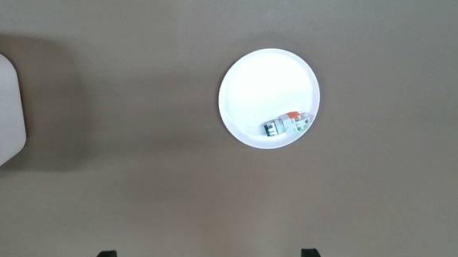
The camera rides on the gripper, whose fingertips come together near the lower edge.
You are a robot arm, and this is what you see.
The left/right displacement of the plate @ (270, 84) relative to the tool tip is 9 cm to the right.
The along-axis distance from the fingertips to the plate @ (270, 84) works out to 42 cm.
